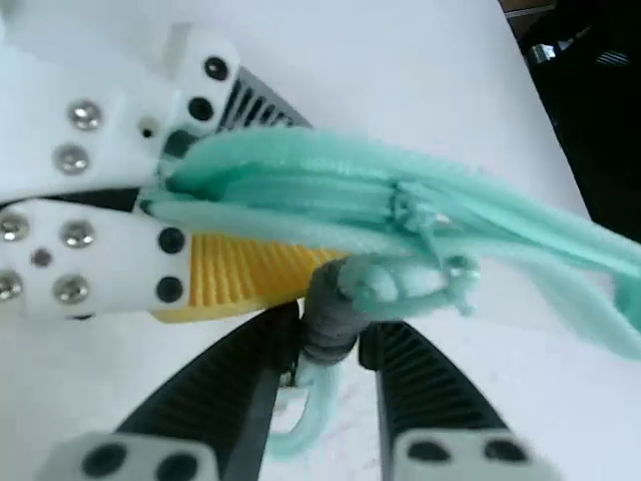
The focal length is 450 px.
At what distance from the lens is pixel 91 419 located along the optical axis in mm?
220

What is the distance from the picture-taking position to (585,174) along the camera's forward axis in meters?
0.54

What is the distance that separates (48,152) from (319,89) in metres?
0.26

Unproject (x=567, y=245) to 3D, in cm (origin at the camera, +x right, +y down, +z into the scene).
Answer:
(5.1, 0.1, 9.9)

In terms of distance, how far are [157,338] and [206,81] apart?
0.18 m

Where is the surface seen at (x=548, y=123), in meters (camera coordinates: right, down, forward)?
(0.205, -0.111, 0.430)

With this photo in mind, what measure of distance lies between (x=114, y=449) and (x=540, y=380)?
358 millimetres

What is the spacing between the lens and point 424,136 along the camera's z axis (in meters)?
0.36

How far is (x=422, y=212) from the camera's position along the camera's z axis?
3.50 inches

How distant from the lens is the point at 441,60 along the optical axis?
0.39 m

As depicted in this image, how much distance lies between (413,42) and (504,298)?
0.22m

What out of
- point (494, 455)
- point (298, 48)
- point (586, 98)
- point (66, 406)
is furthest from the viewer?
point (586, 98)

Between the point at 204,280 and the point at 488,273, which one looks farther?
the point at 488,273

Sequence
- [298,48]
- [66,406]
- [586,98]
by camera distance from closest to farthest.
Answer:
1. [66,406]
2. [298,48]
3. [586,98]

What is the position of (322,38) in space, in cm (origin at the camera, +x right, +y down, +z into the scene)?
(-0.7, -14.9, 33.4)

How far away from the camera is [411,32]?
37.6 centimetres

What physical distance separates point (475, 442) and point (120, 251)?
0.07 m

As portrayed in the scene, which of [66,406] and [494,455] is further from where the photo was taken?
[66,406]

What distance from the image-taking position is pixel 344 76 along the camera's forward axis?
0.34 m

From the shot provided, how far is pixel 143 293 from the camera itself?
96 millimetres

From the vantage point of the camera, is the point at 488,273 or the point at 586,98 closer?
the point at 488,273

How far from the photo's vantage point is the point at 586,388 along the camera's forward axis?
1.243ft

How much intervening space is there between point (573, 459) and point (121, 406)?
0.34 m
